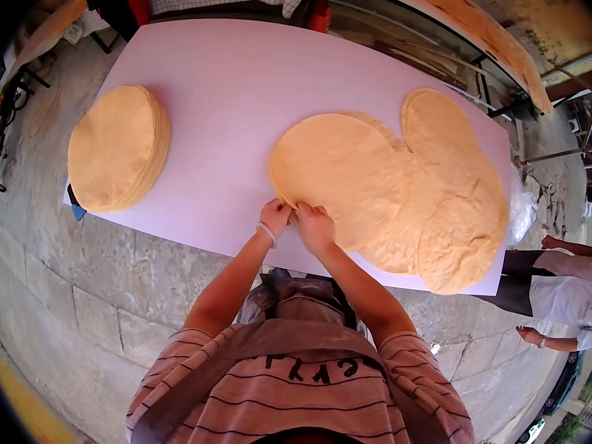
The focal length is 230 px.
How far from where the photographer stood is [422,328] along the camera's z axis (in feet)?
4.848

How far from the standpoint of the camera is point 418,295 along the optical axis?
1.450 meters

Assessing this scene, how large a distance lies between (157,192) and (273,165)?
32.7 centimetres

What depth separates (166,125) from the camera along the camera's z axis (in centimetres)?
51.8

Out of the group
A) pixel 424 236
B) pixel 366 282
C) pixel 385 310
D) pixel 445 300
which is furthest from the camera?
pixel 445 300

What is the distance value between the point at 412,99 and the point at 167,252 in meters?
1.472

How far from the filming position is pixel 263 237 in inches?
18.19

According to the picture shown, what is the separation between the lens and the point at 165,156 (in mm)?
536

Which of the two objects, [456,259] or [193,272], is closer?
[456,259]

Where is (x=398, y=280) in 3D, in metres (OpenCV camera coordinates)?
(0.293, 0.168, 0.594)

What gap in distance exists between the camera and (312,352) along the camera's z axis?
0.814 ft

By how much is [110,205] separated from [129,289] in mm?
1114

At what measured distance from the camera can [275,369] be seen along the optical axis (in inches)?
8.19

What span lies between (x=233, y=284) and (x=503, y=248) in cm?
102.8

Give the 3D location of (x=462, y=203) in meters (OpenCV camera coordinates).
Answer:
(0.563, -0.064, 0.621)

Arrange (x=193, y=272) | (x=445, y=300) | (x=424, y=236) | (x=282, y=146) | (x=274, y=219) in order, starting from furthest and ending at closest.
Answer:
(x=445, y=300)
(x=193, y=272)
(x=424, y=236)
(x=282, y=146)
(x=274, y=219)

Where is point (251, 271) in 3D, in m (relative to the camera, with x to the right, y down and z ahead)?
(-0.089, 0.097, 0.434)

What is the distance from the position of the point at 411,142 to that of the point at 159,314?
5.304 feet

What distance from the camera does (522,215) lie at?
34.25 inches

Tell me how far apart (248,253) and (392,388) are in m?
0.343

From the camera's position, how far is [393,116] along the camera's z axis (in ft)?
2.003

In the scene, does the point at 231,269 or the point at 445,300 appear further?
the point at 445,300

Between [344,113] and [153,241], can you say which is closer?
[344,113]
